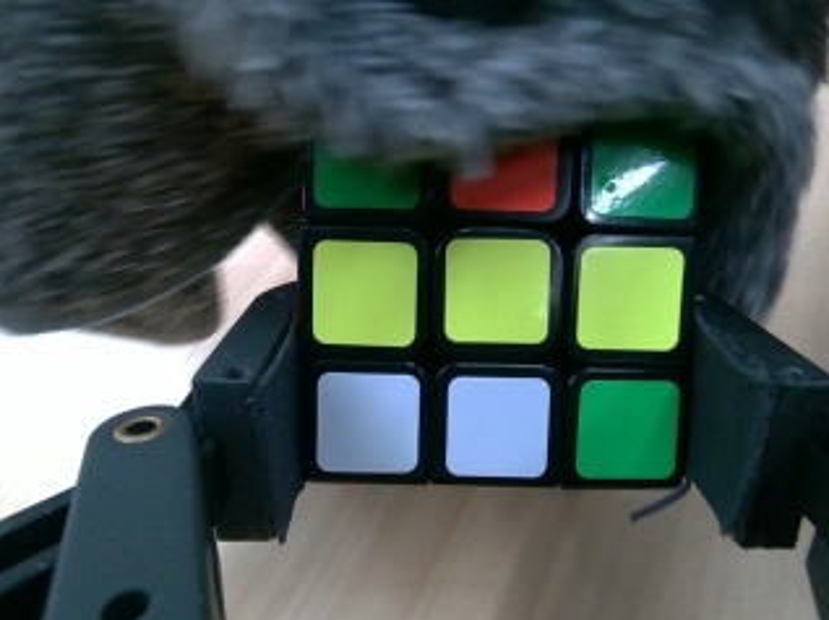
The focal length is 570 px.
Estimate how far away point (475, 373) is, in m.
0.09
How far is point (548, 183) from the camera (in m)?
0.08
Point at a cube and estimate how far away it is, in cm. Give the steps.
Location: (499, 379)
Edges: (301, 306), (689, 306)
Size in the image = 689 - 301 = 388 px
True size ≈ 5.8 cm
Distance from the camera = focal length · true size / size in the image = 570 · 5.8 / 388 = 8.5 cm
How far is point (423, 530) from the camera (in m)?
0.16
